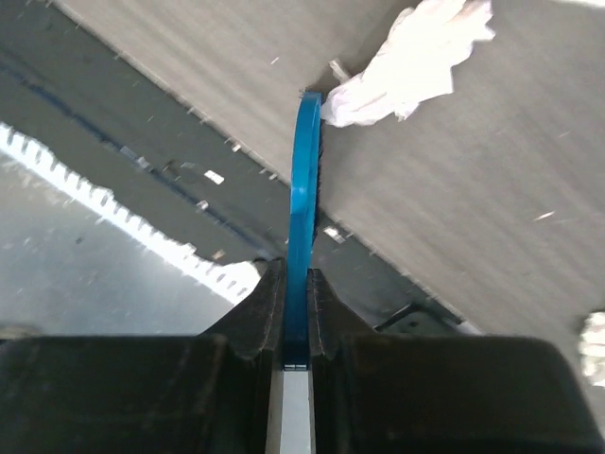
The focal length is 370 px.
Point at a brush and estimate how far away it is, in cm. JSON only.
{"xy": [304, 189], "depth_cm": 13.5}
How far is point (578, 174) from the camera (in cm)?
21.5
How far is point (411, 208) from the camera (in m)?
0.248
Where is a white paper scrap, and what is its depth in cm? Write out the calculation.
Location: (406, 66)
Edge pixels: (384, 40), (444, 94)
Size in pixels = sqrt((444 - 384)**2 + (94 - 40)**2) = 81 px
Actual size ~ 4.3 cm
Depth = focal length * actual size / size in pixels = 370 * 4.3 / 81 = 19.6 cm
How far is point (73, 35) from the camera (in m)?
0.221
